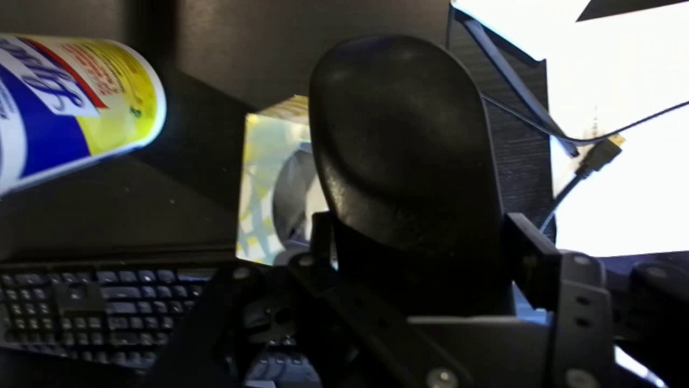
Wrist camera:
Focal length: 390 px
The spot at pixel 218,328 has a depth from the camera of 9.1 cm.
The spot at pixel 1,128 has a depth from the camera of 24.1 cm.
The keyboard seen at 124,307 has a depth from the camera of 46.4 cm.
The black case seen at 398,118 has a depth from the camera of 15.0 cm.
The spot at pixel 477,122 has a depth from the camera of 15.2 cm.
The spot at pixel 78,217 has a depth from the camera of 47.0 cm.
